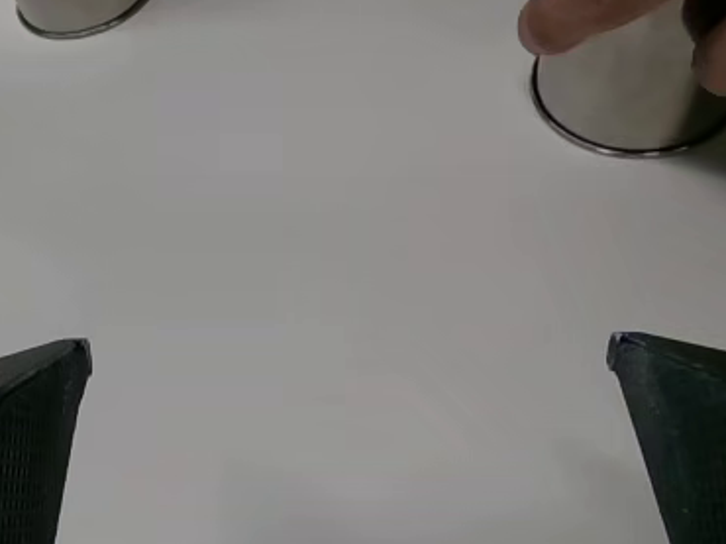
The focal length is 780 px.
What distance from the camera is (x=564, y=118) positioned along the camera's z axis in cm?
24.3

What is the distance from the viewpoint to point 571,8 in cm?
18.7

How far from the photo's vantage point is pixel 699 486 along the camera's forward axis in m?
0.09

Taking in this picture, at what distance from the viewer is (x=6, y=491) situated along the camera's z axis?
0.07 m

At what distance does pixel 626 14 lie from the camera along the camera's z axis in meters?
0.18

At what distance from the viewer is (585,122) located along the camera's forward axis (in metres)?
0.24

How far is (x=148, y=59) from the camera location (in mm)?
273

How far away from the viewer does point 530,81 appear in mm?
256

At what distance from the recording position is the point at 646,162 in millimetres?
237
